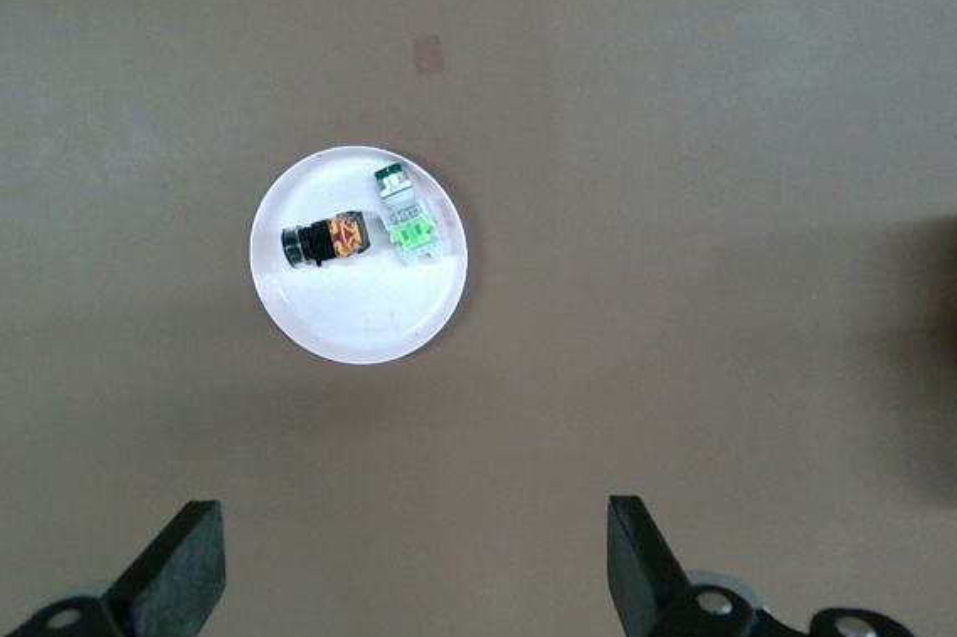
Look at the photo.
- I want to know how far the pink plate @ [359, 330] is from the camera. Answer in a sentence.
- The camera is separated from the pink plate by 572 millimetres.
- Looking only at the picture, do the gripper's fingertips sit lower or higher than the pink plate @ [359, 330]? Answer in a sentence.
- In the picture, the gripper's fingertips appear lower than the pink plate @ [359, 330].
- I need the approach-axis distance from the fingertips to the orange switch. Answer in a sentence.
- To be level with the orange switch, the gripper must still advance 376 millimetres.
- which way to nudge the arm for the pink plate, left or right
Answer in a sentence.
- Aligning the TCP with the pink plate requires a shift to the left.
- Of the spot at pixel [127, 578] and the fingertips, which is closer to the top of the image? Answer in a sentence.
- The fingertips are closer to the top edge than the spot at pixel [127, 578].
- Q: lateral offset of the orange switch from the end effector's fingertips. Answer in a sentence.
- The sideways correction needed to align the end effector with the orange switch is 97 millimetres to the left.
